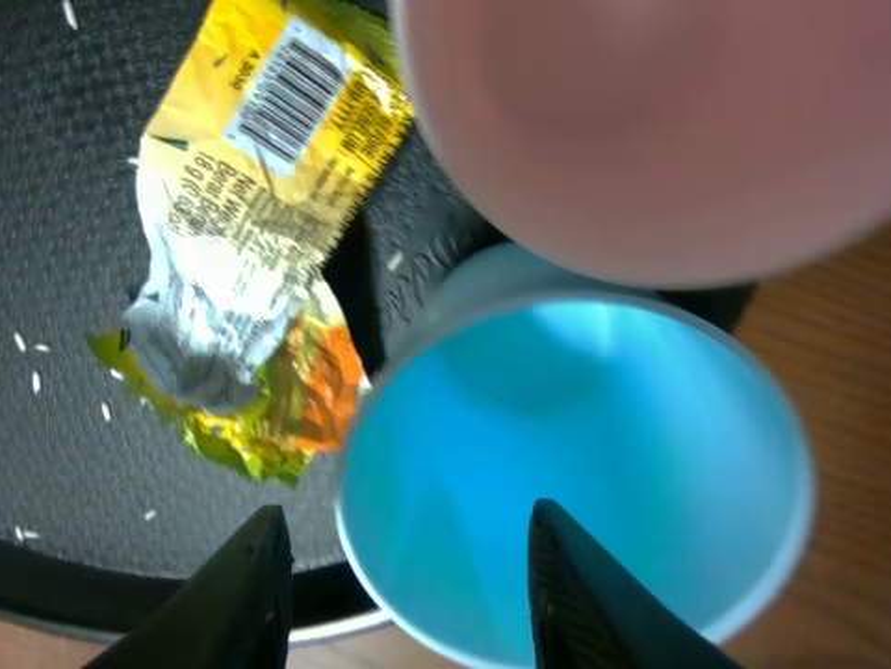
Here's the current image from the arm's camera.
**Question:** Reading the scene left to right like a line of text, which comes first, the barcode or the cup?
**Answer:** The barcode.

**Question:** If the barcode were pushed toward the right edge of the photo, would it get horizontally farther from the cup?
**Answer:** No.

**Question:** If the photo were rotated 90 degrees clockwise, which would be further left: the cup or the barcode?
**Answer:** The cup.

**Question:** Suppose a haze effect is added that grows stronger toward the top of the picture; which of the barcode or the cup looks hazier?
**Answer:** The barcode.

